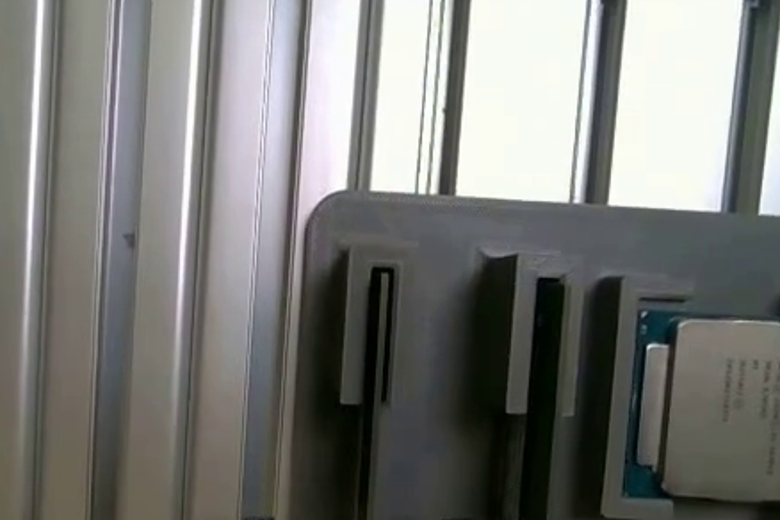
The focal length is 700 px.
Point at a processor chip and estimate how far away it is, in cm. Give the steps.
Position in the image: (750, 380)
Opposite edges: (740, 501), (755, 322)
Size in pixels = sqrt((755 - 740)^2 + (501 - 322)^2) = 180 px
Real size: about 4.2 cm
Depth = focal length * real size / size in pixels = 700 * 4.2 / 180 = 16.3 cm
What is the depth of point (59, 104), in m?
0.178
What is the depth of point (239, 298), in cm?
18.1
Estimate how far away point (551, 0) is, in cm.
17.5
